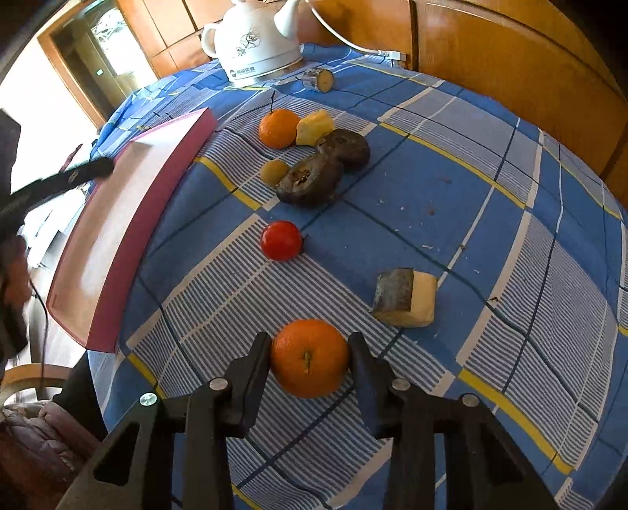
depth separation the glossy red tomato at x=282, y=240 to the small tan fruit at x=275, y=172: 1.2 inches
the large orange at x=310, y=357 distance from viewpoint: 3.9 inches
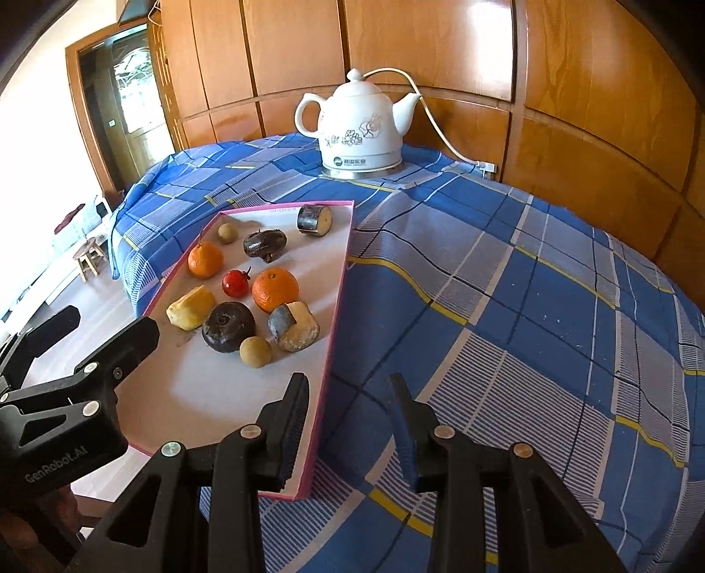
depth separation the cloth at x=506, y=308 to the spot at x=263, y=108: 17.7 inches
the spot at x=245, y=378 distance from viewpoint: 7.6 inches
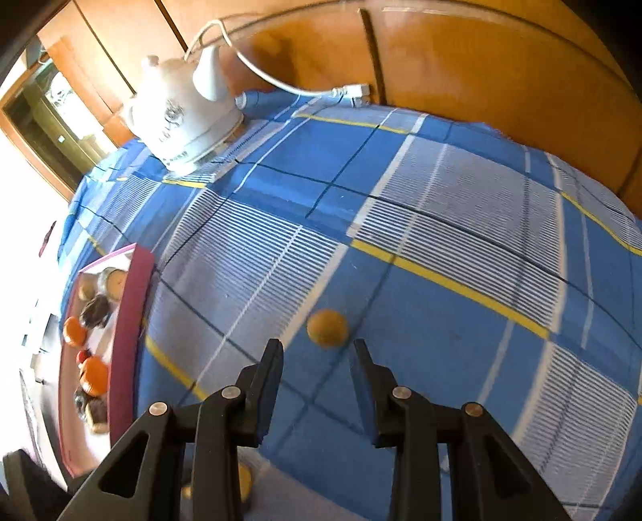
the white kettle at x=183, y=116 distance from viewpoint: 9.0 inches
